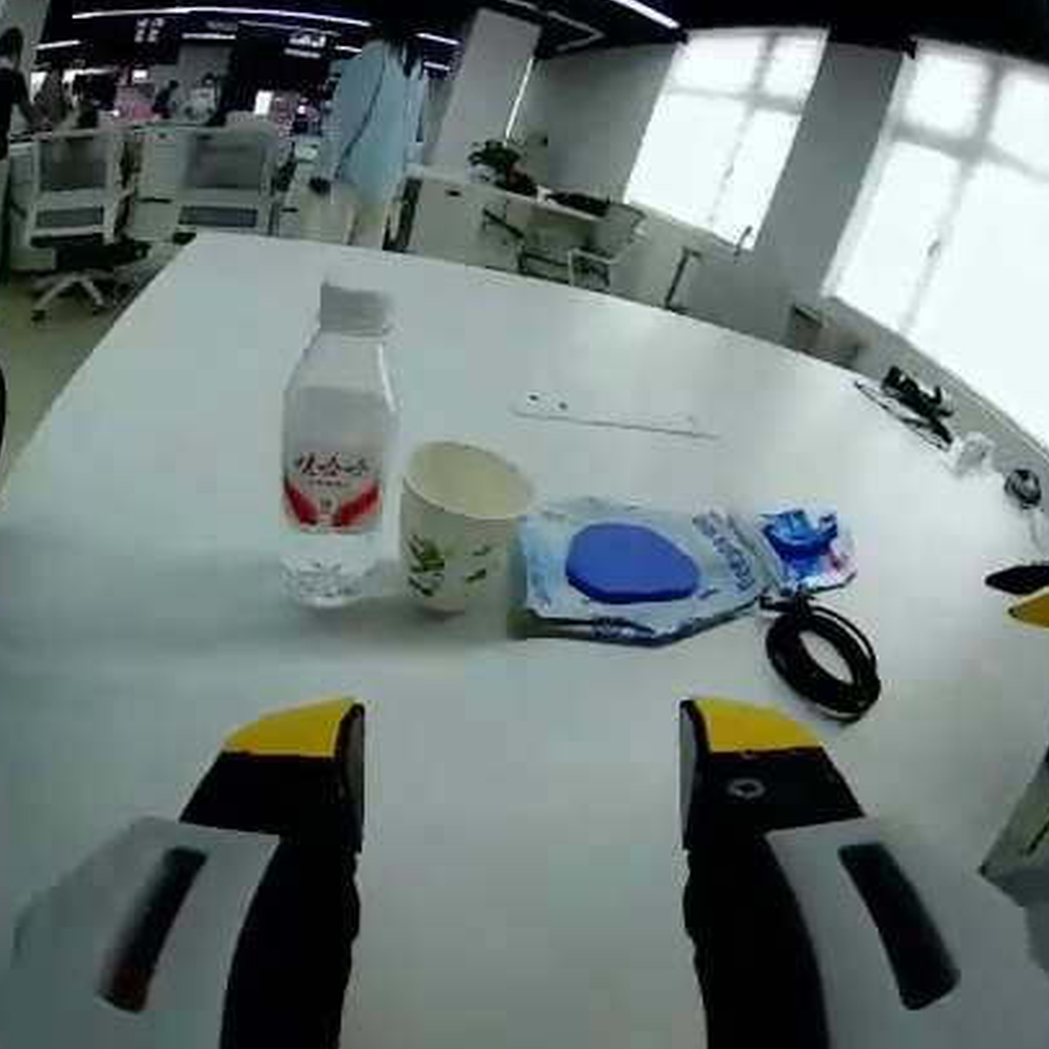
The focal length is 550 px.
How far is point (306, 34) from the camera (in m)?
2.161
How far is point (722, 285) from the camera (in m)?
3.207
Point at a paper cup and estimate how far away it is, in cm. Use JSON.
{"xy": [445, 569], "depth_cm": 28.2}
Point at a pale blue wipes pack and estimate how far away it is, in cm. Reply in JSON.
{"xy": [623, 574], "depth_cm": 36.6}
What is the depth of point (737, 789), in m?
0.074
